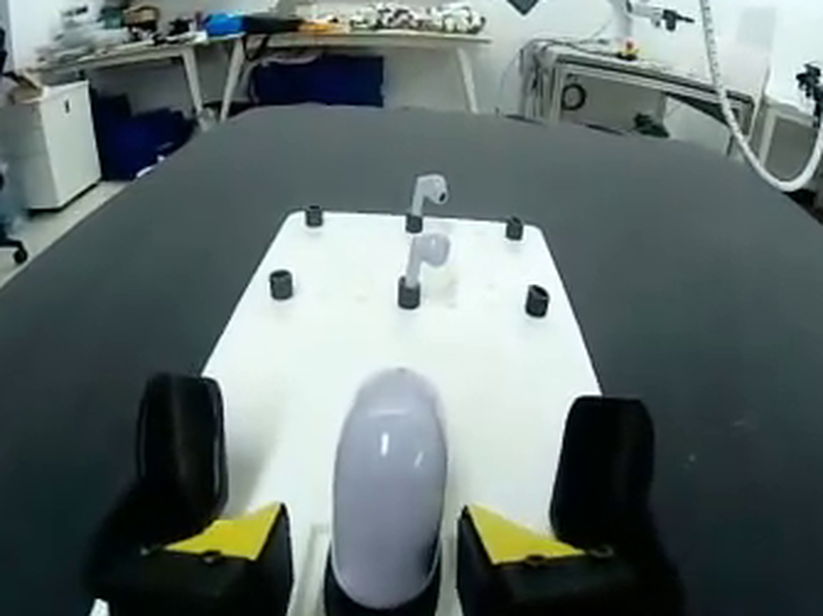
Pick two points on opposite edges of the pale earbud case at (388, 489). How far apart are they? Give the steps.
Physical span ≈ 2.2 cm
Endpoints: (332, 487), (442, 491)
Apparent span = √((442 − 332)² + (491 − 487)²) = 110 px
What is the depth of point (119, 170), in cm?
263.0
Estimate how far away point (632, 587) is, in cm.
6.8
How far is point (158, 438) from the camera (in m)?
0.129
